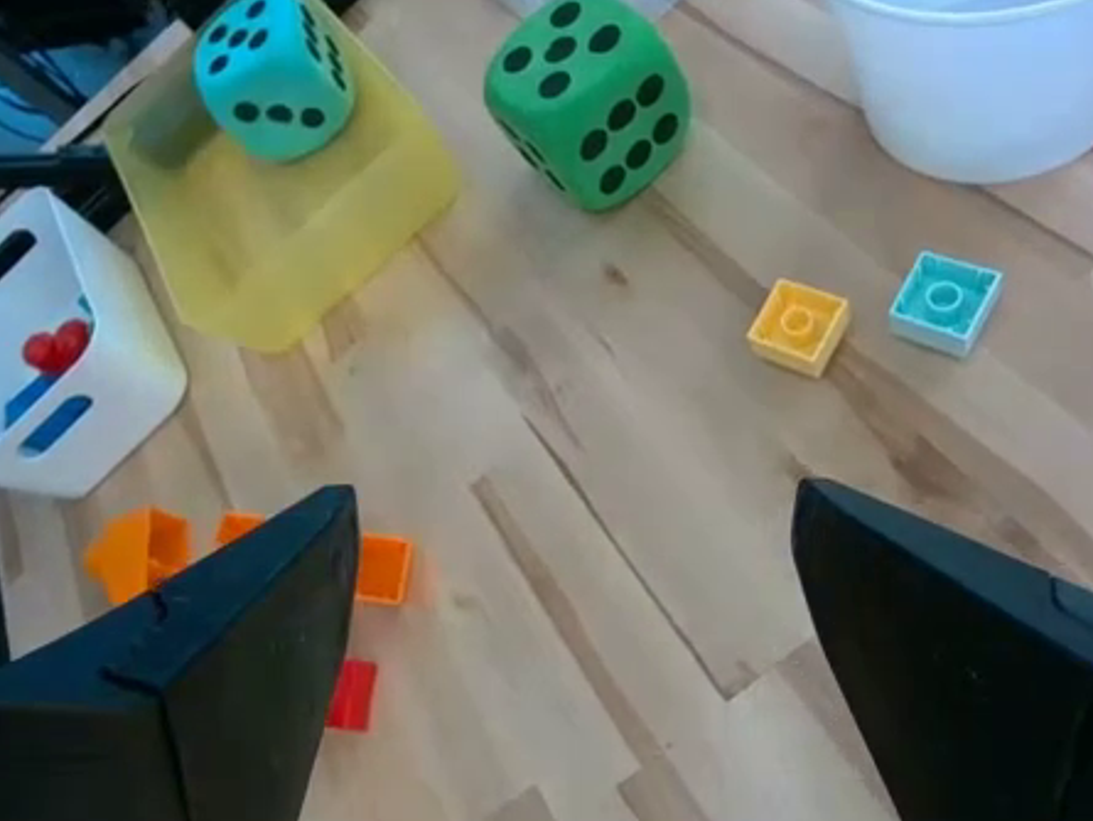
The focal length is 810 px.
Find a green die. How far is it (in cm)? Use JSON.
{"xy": [583, 87], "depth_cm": 37.5}
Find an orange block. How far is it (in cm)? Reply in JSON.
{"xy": [141, 551], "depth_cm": 45.0}
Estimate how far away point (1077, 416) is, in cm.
30.6
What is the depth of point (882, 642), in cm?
8.5
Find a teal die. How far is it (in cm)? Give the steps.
Location: (271, 77)
Endpoints: (217, 15), (335, 134)
Size in the image = √((335 - 217)² + (134 - 15)²) = 168 px
Actual size ≈ 10.7 cm
Distance = focal length · actual size / size in the image = 810 · 10.7 / 168 = 51.6 cm
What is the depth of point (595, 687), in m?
0.35
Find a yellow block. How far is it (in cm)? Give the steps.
Location: (801, 323)
Endpoints: (761, 307), (836, 344)
Size in the image = √((836 - 761)² + (344 - 307)²) = 84 px
Actual size ≈ 3.5 cm
Distance = focal length · actual size / size in the image = 810 · 3.5 / 84 = 33.8 cm
